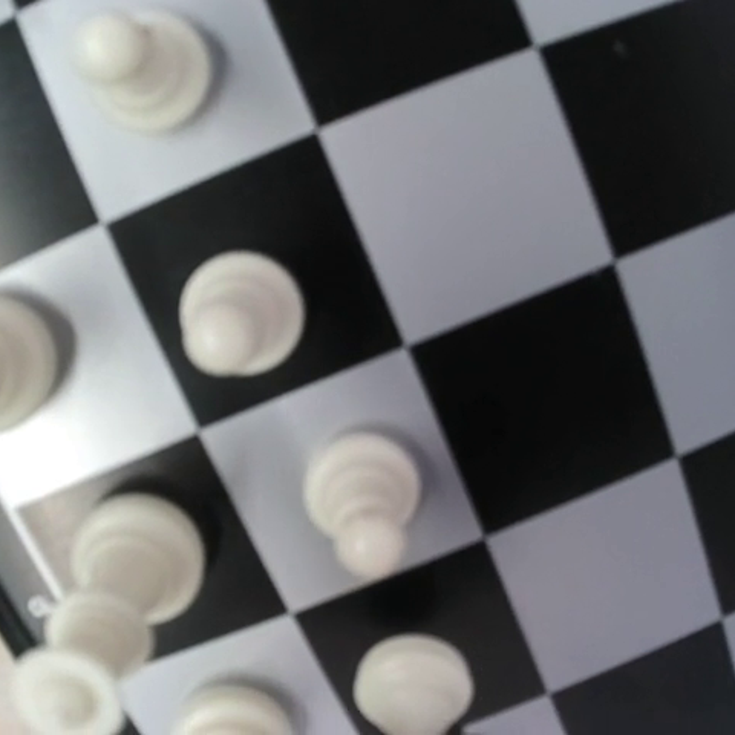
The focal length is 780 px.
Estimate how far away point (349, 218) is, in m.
0.103
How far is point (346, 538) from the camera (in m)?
0.089
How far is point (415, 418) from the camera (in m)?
0.110
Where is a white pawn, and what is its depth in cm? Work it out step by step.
Location: (363, 489)
Endpoints: (306, 488), (410, 517)
Size in pixels = √((410 - 306)² + (517 - 488)²) = 108 px
Physical size ≈ 1.5 cm
Depth = focal length × physical size / size in pixels = 780 × 1.5 / 108 = 10.8 cm
